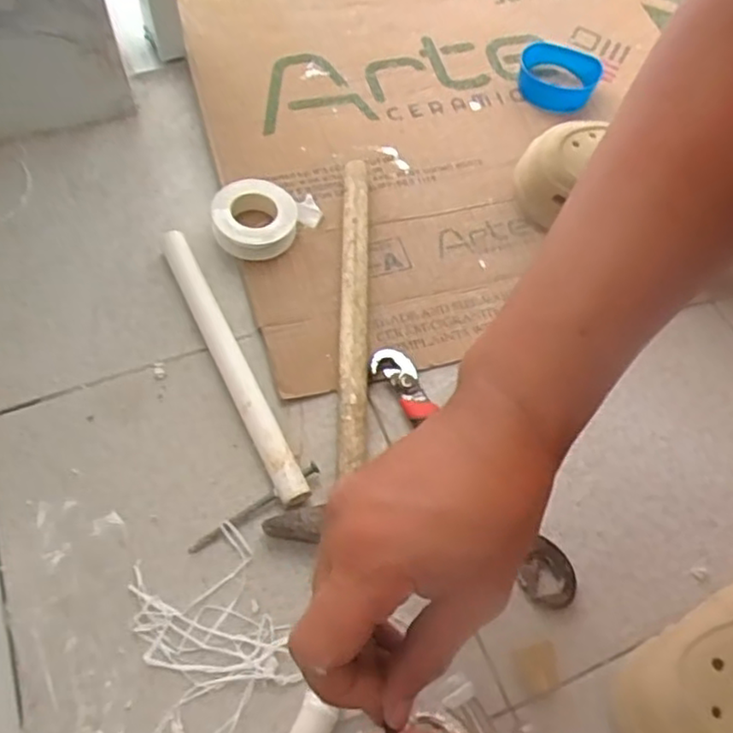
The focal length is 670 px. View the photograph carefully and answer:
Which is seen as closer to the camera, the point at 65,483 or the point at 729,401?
the point at 65,483

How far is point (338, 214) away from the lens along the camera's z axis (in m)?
0.561

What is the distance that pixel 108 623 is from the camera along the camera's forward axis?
1.312 feet

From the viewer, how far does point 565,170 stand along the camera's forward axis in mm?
539

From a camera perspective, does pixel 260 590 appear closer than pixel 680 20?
No

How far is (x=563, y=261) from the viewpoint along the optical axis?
28.5cm

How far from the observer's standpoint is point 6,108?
0.551 metres

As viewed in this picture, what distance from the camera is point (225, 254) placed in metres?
0.538

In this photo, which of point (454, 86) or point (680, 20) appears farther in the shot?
point (454, 86)

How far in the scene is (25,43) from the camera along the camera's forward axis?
51.8 cm

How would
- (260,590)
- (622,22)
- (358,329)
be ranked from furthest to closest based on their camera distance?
(622,22)
(358,329)
(260,590)

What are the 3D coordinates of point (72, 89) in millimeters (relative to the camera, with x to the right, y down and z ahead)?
(-246, -232, 564)

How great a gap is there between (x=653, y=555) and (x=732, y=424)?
5.01 inches

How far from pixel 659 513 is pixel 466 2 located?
1.750 ft

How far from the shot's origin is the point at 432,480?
257 mm

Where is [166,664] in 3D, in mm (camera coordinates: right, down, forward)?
(-117, 175, 395)

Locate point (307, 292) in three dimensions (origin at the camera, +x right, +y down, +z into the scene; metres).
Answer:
(-0.046, -0.058, 0.526)

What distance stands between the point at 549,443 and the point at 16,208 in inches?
18.89

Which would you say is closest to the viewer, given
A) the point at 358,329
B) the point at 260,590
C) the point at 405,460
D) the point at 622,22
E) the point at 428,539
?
the point at 428,539

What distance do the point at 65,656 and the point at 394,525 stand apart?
25.3 centimetres

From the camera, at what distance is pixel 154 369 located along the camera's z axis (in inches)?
19.16

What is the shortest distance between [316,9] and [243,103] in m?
0.149

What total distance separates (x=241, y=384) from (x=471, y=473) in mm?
254
